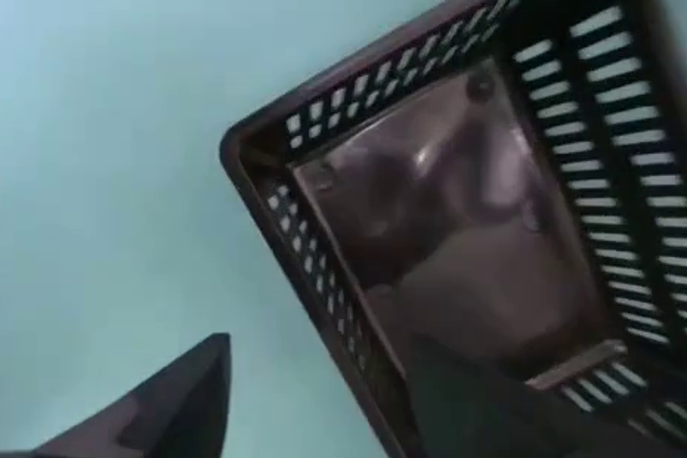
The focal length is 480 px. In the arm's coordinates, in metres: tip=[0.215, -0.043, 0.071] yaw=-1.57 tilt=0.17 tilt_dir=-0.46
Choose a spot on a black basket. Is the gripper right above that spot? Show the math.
Black basket: pixel (584, 53)
Spot straight below the gripper: (311, 329)
Gap right in the picture: about 0.081 m
Gap up in the picture: about 0.074 m
Picture right, in the arm's axes = (cos(yaw), sin(yaw)) = (cos(-1.57), sin(-1.57)) = (0.001, -1.000)
Picture up, in the arm's axes = (-sin(yaw), cos(yaw)) = (1.000, 0.001)
Move = gap right * picture right + gap up * picture up = 0.081 * (0.001, -1.000) + 0.074 * (1.000, 0.001) = (0.074, -0.081) m
Goal = tip + move = (0.215, -0.043) + (0.074, -0.081) = (0.289, -0.124) m
Length of the move = sqrt(0.074^2 + (-0.081)^2) = 0.110 m
Lined up (within 0.02 m)? 0.110 >= 0.02, so no
